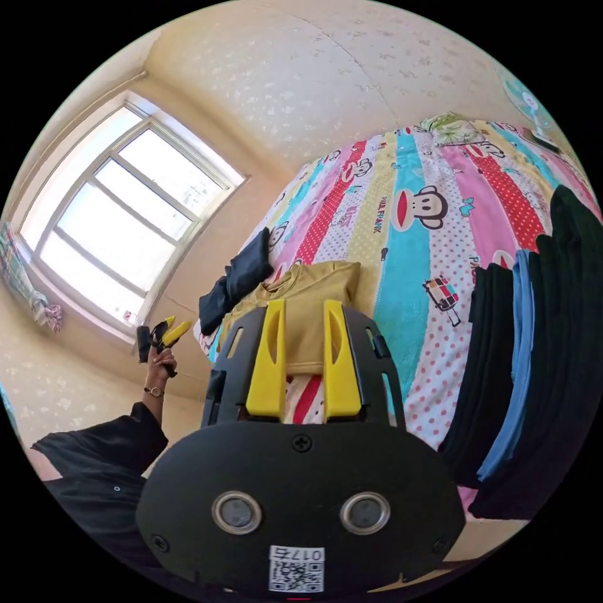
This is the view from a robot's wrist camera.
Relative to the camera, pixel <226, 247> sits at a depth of 1.527m.
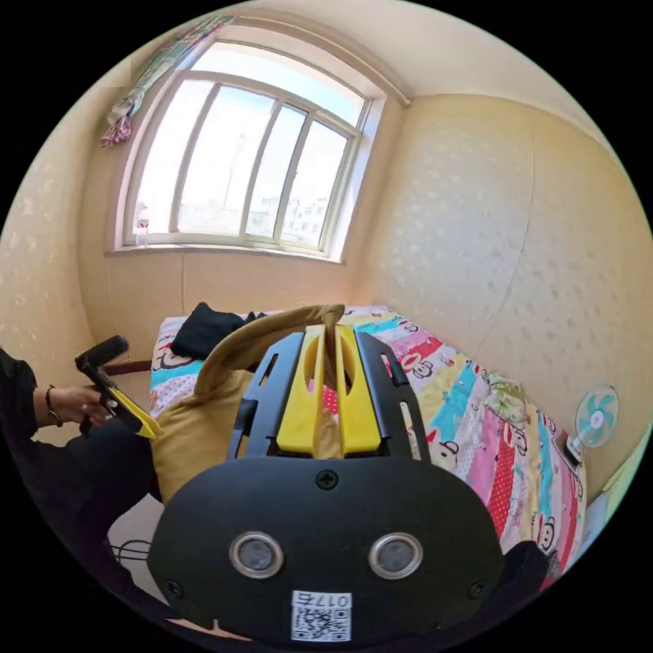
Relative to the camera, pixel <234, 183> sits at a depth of 1.103m.
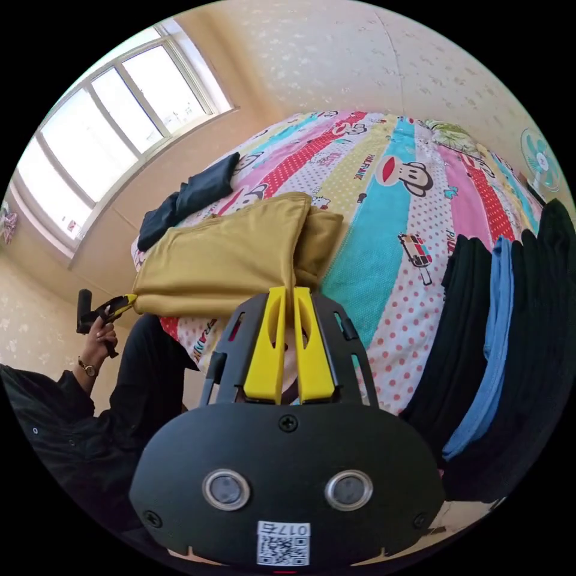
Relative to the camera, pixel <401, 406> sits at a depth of 0.163m.
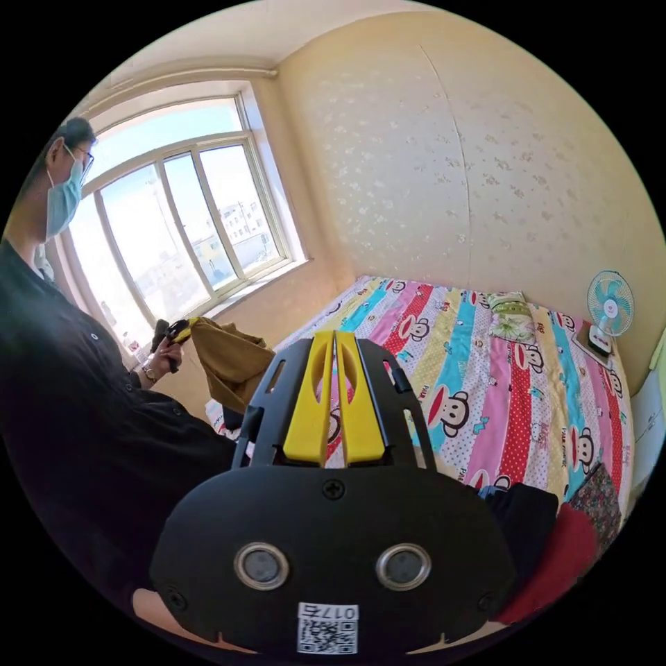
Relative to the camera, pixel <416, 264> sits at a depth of 1.502m.
